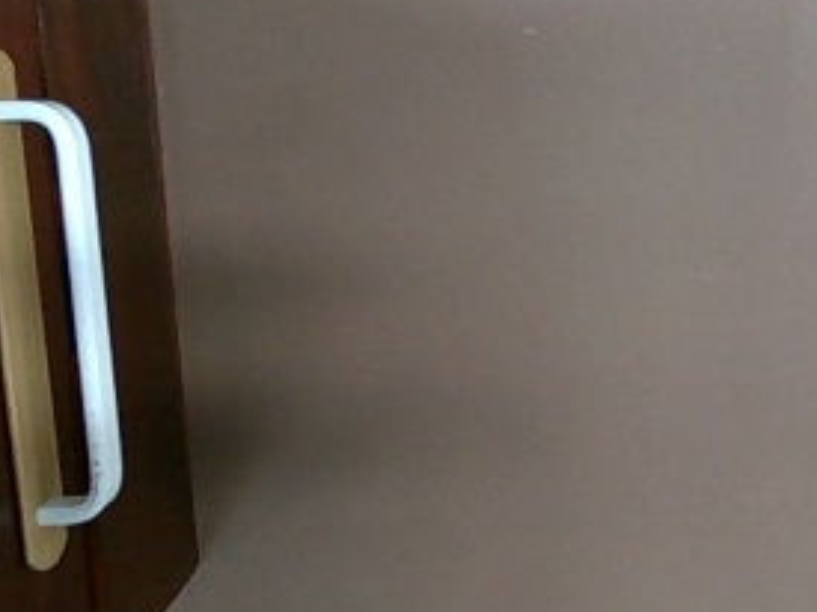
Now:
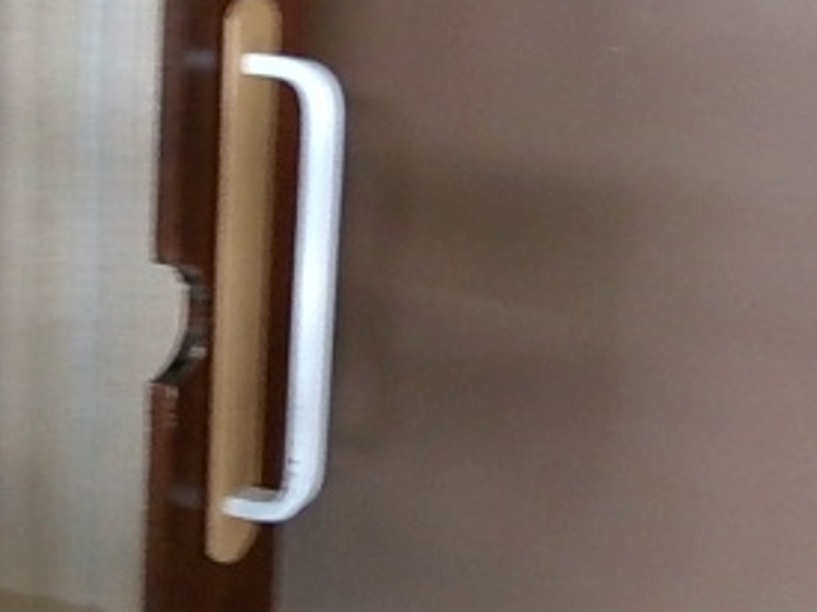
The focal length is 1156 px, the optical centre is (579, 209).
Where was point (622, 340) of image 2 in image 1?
[578, 285]
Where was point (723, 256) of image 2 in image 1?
[653, 192]
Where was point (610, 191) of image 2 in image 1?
[544, 156]
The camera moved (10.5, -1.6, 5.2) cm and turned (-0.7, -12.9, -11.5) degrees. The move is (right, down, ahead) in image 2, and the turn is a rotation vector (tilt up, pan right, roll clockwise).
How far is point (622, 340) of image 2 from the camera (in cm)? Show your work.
Same point in image 1: (578, 285)
Lens distortion: small
Without the rotation = (578, 285) rotated by (0.7, 12.9, 11.5) degrees = (827, 297)
Disparity in x = 827 - 622 = 205 px
Pixels from centre = 827 - 579 = 248 px
Depth = (focal length * move right - pixels from centre * move ahead) / disparity = (1156 * 10.5 - 248 * 5.2) / 205 = (12138 - 1289.6) / 205 = 10848.4 / 205 = 52.9 cm
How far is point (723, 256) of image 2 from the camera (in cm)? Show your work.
Same point in image 1: (653, 192)
Lens distortion: small
Without the rotation = (653, 192) rotated by (0.7, 12.9, 11.5) degrees = (925, 220)
Disparity in x = 925 - 723 = 202 px
Pixels from centre = 925 - 579 = 346 px
Depth = (focal length * move right - pixels from centre * move ahead) / disparity = (1156 * 10.5 - 346 * 5.2) / 202 = (12138 - 1799.2) / 202 = 10338.8 / 202 = 51.2 cm
